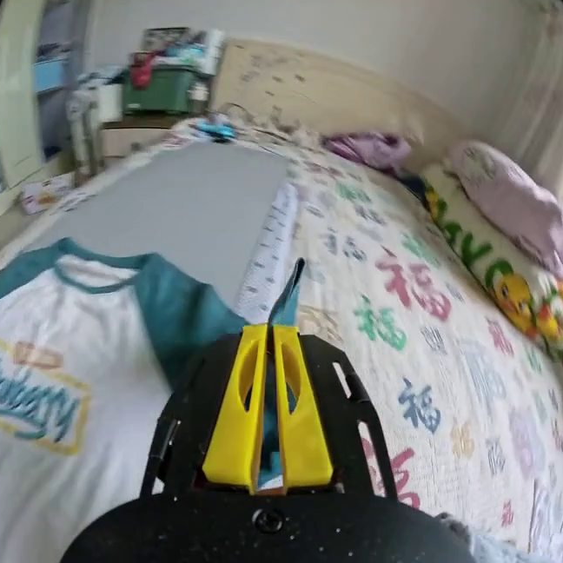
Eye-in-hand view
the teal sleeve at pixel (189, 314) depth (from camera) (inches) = 12.3
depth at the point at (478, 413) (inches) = 12.7
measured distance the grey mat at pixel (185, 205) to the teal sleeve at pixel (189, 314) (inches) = 13.2
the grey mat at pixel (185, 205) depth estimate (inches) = 21.4
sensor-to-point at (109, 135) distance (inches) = 47.8
